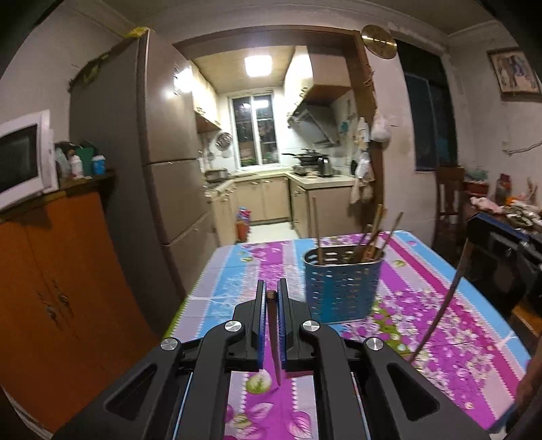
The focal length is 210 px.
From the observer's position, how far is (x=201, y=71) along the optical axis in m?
1.984

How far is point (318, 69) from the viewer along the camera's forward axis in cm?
136.4

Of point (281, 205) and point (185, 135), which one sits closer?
point (185, 135)

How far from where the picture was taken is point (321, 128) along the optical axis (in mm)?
2125

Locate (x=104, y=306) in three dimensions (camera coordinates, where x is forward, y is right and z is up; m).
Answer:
(0.609, -0.677, -0.309)

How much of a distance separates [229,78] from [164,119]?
92.54 inches

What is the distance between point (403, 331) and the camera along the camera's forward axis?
0.315 m

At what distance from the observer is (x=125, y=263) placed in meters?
0.859

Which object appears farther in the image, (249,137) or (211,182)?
(249,137)

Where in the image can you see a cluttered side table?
[508, 210]

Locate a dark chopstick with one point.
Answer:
[273, 342]

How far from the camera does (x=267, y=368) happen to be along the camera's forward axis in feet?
0.995

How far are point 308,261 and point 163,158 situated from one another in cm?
77.8

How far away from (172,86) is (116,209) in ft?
2.250

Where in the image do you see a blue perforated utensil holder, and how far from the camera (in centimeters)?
(342,284), 34.8 centimeters

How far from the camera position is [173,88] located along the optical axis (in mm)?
816

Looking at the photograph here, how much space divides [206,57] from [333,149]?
74.69 inches

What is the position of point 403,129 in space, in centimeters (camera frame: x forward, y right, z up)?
(129.2, 107.9, 82.3)

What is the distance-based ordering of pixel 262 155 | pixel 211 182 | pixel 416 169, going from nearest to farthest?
pixel 416 169 < pixel 211 182 < pixel 262 155

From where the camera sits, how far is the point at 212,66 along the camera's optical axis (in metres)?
1.914

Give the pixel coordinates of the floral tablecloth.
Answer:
(457,338)
